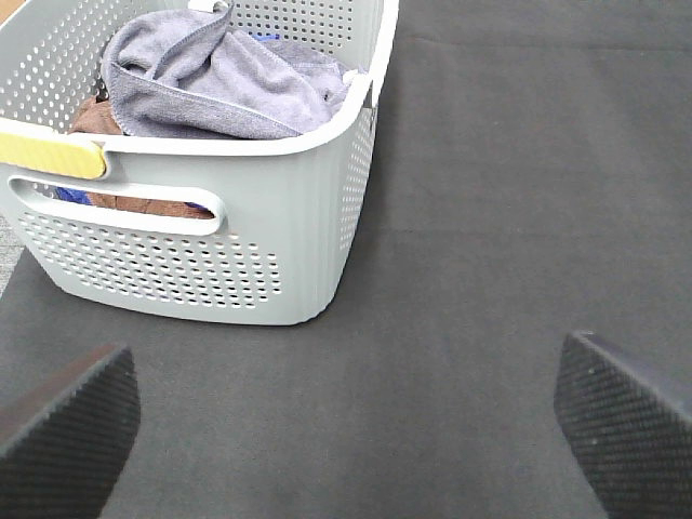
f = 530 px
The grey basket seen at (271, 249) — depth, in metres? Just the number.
0.318
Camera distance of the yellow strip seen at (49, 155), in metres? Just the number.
0.258
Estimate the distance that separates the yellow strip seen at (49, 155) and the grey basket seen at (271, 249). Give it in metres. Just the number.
0.124
